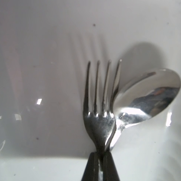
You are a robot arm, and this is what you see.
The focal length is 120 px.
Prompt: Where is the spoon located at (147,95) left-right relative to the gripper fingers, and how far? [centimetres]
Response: right: 2.7

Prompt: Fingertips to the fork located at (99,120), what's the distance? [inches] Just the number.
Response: 1.3

